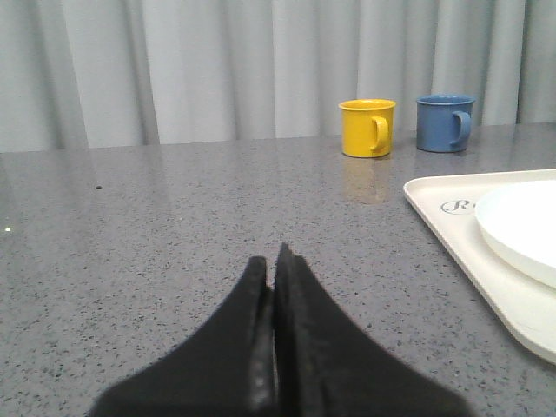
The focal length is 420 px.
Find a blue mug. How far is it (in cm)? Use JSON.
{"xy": [443, 122], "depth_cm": 56.3}
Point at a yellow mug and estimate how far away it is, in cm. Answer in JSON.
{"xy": [367, 128], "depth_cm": 56.5}
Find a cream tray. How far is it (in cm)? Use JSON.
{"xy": [453, 230], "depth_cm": 35.5}
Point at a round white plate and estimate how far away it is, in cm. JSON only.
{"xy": [521, 225], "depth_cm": 35.2}
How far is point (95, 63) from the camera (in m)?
0.688
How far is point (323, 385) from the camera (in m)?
0.061
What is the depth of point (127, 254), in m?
0.359
